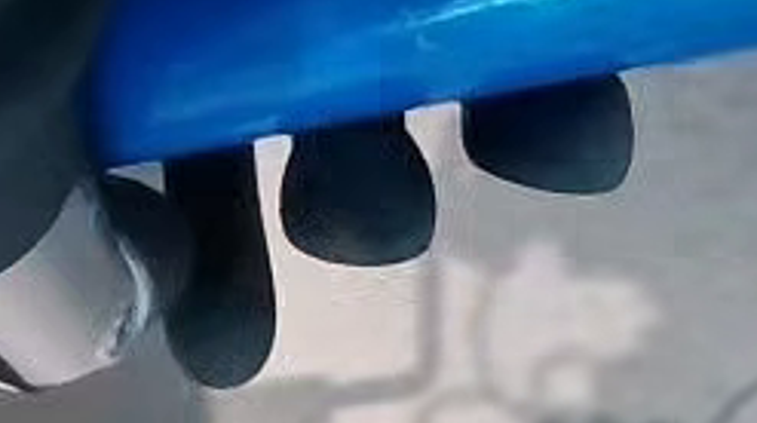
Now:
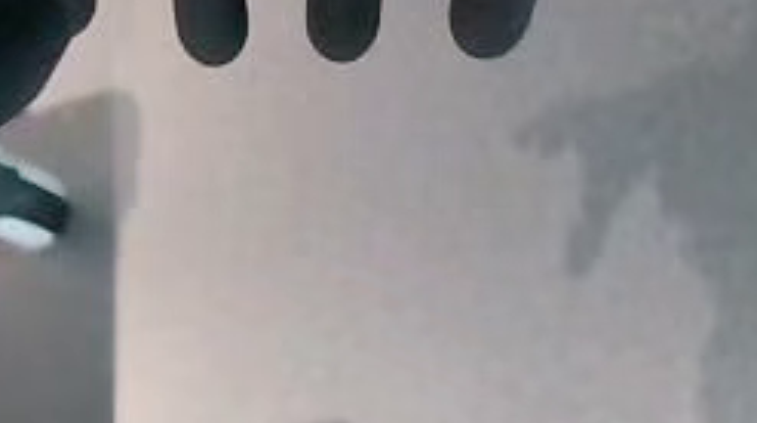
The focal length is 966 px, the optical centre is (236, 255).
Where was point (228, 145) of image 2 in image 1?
out of view
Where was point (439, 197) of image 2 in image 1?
out of view
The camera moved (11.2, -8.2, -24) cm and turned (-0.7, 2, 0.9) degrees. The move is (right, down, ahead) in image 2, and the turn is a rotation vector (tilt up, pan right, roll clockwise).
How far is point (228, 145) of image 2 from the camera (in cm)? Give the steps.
Same point in image 1: out of view, so can't triangulate
Depth ≈ 79.2 cm
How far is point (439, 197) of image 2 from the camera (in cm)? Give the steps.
Same point in image 1: out of view, so can't triangulate
Depth ≈ 70.6 cm
